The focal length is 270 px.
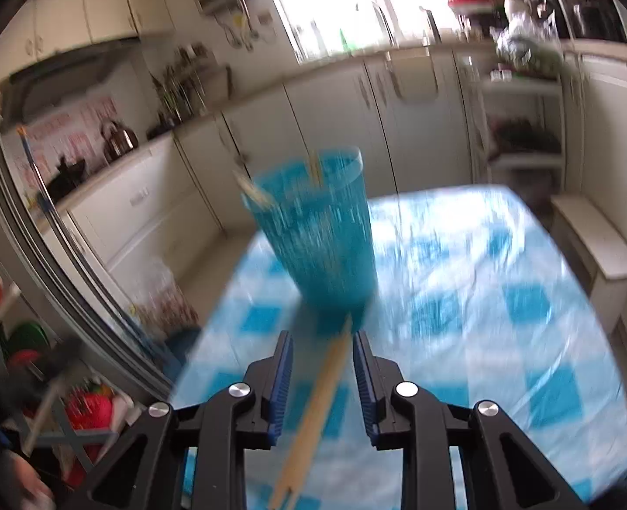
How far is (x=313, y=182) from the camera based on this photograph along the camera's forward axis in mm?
326

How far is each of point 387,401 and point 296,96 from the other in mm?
1277

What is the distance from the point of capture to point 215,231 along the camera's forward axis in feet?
5.518

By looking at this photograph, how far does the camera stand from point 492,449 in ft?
0.141

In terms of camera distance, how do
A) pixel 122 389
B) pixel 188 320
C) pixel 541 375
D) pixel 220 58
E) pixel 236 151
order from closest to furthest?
pixel 541 375 < pixel 122 389 < pixel 188 320 < pixel 236 151 < pixel 220 58

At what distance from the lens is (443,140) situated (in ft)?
3.298

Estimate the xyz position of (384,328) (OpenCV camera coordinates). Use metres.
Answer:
(0.077, 0.080, 0.279)

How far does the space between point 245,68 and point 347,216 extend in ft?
6.045

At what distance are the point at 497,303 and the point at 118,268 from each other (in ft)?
4.526

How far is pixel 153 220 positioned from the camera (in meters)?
1.253

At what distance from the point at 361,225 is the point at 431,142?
101.1 centimetres

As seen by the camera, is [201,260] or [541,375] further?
[201,260]

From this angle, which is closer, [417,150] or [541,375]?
[541,375]

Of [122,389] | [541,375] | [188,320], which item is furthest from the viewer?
[188,320]

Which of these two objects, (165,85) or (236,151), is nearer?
(236,151)

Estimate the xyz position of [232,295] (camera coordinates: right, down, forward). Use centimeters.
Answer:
(-13.0, 6.3, 41.3)

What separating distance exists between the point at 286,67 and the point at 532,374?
190.4 cm

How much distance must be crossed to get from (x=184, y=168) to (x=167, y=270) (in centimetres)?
74.4

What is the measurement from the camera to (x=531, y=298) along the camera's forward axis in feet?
0.741

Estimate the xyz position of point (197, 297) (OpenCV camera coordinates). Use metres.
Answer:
(-0.610, 0.215, 1.301)

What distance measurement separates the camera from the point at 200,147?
1.371 meters

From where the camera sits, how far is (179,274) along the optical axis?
1.394 metres

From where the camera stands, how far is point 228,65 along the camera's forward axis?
4.890 ft
